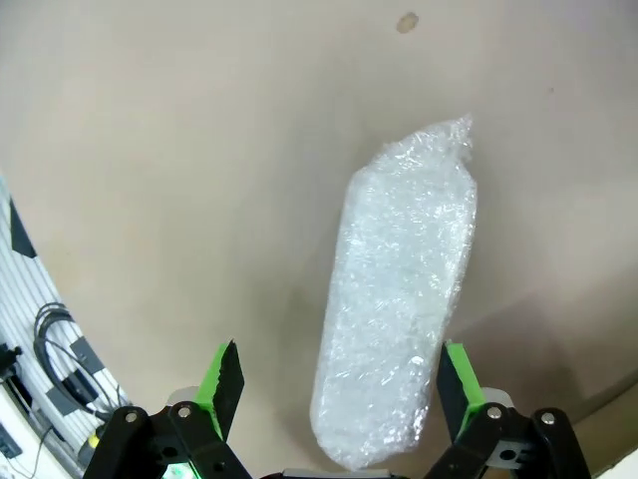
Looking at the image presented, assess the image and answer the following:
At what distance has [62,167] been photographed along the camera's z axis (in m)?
0.239

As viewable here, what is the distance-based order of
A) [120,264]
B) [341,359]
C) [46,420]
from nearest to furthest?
[341,359]
[120,264]
[46,420]

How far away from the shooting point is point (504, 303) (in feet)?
0.711

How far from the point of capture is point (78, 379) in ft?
1.604

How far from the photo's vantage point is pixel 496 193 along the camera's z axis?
20.0cm

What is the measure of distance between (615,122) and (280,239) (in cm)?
24.2

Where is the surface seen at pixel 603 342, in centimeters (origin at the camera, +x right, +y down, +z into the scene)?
(22.1, 7.4, 21.2)

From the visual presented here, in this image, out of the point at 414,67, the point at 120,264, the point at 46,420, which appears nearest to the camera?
the point at 414,67

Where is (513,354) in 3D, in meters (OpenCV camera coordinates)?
(0.139, 0.077, 0.225)

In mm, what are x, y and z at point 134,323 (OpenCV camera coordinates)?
(-152, 63, 265)

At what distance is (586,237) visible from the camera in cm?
19.6

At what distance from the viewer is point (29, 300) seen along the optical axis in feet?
1.569

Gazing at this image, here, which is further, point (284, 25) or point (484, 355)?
point (484, 355)

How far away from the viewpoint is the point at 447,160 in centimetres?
13.4

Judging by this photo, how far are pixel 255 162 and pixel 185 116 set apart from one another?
0.058 meters

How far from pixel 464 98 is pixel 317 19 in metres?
0.099

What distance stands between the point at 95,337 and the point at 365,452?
0.257 m

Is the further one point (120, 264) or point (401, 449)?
point (120, 264)

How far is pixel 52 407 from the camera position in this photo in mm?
549

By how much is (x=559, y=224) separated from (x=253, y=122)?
0.673ft

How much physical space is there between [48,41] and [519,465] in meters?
0.402

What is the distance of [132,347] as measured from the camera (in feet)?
0.895
